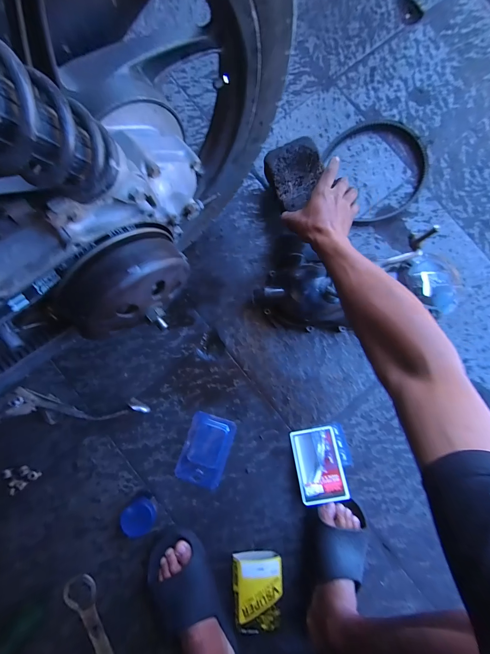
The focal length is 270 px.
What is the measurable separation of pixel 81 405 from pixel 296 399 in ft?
1.45

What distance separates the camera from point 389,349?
12.32 inches

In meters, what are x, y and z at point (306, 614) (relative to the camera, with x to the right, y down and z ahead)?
(0.113, 0.528, 0.492)

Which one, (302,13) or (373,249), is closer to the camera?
(373,249)

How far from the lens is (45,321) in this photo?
319mm

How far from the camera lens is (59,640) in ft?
1.62

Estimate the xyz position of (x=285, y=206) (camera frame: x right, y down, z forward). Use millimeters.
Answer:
(77, -230, 510)

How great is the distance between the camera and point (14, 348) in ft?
0.87

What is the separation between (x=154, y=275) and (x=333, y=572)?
58.6 centimetres

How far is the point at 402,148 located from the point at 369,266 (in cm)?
45.8

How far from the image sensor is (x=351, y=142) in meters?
0.62

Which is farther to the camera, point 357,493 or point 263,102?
point 357,493

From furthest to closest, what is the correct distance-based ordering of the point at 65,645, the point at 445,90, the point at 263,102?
1. the point at 445,90
2. the point at 65,645
3. the point at 263,102

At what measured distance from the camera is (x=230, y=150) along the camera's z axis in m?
0.42

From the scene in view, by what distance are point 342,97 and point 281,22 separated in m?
0.46

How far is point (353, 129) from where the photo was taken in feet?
2.04

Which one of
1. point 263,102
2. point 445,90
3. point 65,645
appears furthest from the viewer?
point 445,90

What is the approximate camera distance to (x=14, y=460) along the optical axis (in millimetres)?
525

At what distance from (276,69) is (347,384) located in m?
0.53

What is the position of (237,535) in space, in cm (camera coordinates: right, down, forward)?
(-1.5, 41.3, 53.1)

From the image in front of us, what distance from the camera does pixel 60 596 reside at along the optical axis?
50.2cm

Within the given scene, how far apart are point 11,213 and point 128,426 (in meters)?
0.46
